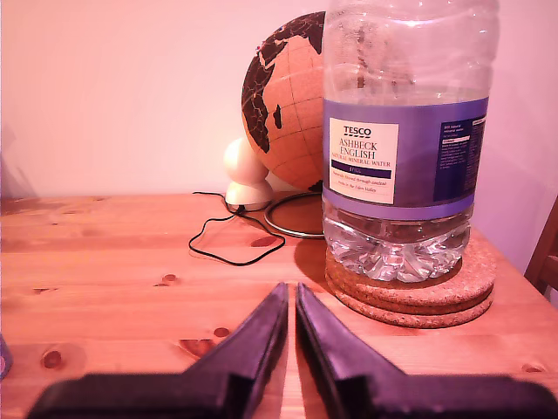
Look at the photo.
Query: Is distance camera to the point at <496, 340> smaller than 25 cm?
a) No
b) Yes
Result: a
Query: Is it the point at <414, 195> or the point at <63, 271> that's farther from the camera?
a) the point at <414, 195>
b) the point at <63, 271>
Result: b
Query: The point at <38, 218> is how far from the camera?
a) 69.4 cm
b) 106.6 cm
Result: a
Query: How far away does the point at <215, 336> sit from the point where this was shot?
a) 38.7 cm
b) 17.7 cm
c) 26.2 cm
Result: a
Query: Between the point at <282, 400> and the point at <172, 180>, which is at greater depth?
a) the point at <172, 180>
b) the point at <282, 400>
Result: a
